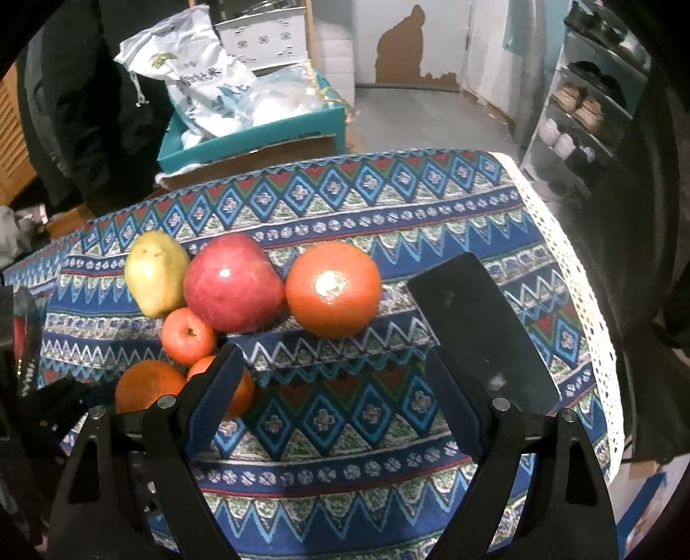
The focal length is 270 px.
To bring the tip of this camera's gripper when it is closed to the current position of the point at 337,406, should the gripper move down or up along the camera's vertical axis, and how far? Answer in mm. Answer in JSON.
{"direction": "down", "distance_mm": 54}

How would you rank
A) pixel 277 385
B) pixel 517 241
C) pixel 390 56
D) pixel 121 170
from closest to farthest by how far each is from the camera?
1. pixel 277 385
2. pixel 517 241
3. pixel 121 170
4. pixel 390 56

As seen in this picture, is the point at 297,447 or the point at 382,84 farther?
the point at 382,84

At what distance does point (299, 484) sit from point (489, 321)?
0.187 metres

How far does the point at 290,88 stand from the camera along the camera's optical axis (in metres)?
0.389

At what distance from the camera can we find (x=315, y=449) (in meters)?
0.156

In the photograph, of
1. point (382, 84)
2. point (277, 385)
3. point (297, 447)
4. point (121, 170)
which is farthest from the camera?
point (382, 84)

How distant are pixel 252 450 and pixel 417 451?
0.116 metres

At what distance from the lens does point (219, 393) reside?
0.085 m

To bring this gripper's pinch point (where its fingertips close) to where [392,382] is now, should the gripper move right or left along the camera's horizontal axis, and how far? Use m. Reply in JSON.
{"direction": "right", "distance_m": 0.042}

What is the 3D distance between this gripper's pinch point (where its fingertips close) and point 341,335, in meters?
0.048

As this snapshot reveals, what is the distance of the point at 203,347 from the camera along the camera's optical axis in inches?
6.67

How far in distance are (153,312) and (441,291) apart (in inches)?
9.27

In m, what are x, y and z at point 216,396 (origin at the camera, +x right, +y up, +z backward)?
(-0.042, -0.042, -0.082)

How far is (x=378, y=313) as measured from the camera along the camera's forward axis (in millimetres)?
209

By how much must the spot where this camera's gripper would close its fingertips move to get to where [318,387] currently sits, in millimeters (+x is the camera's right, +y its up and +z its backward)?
(-12, -43, -53)

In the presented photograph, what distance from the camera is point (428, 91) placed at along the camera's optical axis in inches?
50.09

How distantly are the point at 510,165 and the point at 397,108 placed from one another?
1.140m

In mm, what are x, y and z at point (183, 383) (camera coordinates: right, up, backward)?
(-103, -73, -153)

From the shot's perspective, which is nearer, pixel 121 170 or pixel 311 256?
pixel 311 256

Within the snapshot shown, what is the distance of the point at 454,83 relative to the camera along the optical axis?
1.244m

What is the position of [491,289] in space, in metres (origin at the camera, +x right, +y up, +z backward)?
(0.133, -0.009, -0.196)

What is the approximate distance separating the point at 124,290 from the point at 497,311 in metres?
0.361

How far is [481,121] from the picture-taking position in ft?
3.548

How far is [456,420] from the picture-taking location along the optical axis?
75 mm

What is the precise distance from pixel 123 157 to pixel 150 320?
1.922 feet
